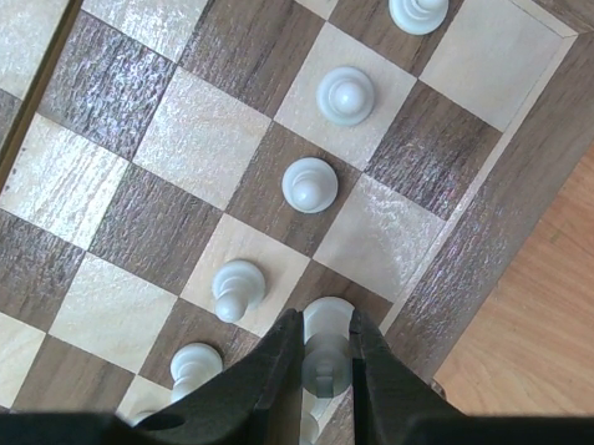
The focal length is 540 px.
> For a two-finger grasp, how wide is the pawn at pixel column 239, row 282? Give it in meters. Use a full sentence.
The pawn at pixel column 239, row 282 is roughly 0.018 m across.
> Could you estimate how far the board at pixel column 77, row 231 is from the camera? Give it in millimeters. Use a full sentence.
Measured from the camera, the board at pixel column 77, row 231 is 157 mm away.
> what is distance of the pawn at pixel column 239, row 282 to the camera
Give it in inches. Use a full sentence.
Along the camera's viewing axis, the pawn at pixel column 239, row 282 is 6.2 in out.
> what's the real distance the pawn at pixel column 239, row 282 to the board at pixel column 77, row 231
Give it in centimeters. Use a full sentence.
Measured point to point, the pawn at pixel column 239, row 282 and the board at pixel column 77, row 231 are 5.0 cm apart.
